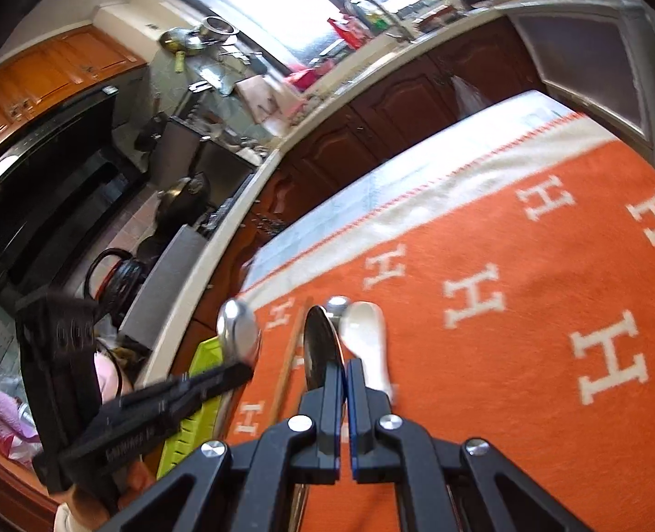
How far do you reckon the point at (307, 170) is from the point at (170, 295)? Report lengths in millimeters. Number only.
791
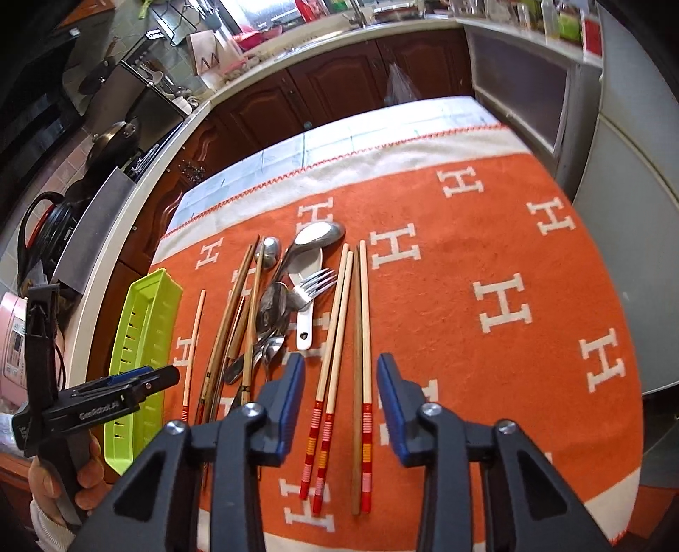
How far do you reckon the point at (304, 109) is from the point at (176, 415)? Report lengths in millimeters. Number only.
1112
